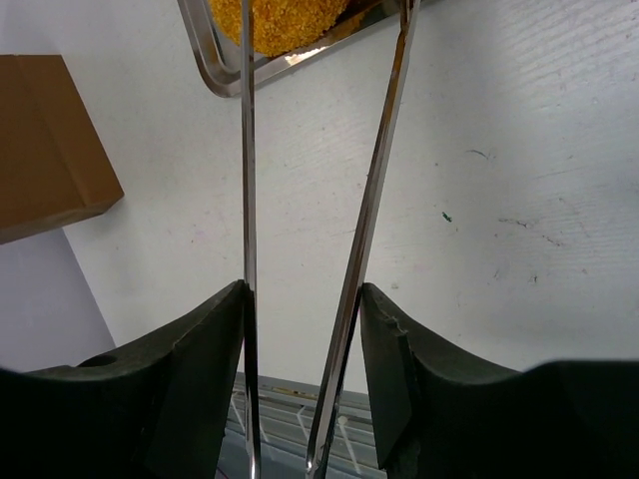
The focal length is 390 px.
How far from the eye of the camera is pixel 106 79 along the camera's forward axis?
480 millimetres

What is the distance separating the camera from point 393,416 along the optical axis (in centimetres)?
8.5

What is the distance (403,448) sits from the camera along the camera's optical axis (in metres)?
0.076

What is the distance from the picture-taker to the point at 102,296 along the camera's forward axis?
31.43 inches

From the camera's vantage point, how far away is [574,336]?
0.229 metres

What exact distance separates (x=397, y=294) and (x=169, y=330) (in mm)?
232

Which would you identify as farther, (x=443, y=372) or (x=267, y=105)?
(x=267, y=105)

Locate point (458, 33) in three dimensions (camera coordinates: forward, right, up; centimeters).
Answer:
(21.3, 7.7, 11.7)

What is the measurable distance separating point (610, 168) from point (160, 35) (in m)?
0.394

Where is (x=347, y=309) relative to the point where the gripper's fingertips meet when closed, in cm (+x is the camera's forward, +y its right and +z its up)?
(-0.3, 1.7, -0.8)

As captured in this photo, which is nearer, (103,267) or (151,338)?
(151,338)

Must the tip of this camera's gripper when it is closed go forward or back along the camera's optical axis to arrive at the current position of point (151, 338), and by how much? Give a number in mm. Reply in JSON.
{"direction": "back", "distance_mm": 60}

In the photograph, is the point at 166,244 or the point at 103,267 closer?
the point at 166,244

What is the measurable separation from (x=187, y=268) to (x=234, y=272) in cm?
10.5

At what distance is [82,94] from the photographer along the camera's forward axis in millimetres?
536

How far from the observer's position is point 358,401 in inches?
15.08

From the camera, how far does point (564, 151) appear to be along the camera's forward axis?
20.1cm

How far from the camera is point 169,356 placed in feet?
0.252

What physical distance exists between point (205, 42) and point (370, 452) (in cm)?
42.4

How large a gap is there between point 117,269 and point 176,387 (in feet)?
2.276

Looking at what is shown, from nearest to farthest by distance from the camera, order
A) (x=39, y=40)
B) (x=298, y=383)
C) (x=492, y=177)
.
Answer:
(x=492, y=177) < (x=298, y=383) < (x=39, y=40)

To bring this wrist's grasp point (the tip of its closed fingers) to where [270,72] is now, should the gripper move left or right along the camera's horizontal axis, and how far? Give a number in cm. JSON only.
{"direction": "left", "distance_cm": 3.2}

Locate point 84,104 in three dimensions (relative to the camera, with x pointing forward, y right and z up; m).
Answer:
(0.541, -0.330, 0.198)

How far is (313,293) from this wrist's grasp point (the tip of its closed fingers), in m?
0.221

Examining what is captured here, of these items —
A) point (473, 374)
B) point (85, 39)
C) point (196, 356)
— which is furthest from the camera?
point (85, 39)

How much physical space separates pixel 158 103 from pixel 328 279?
0.893ft

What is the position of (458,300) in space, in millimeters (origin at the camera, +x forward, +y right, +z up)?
(272, 97, -39)
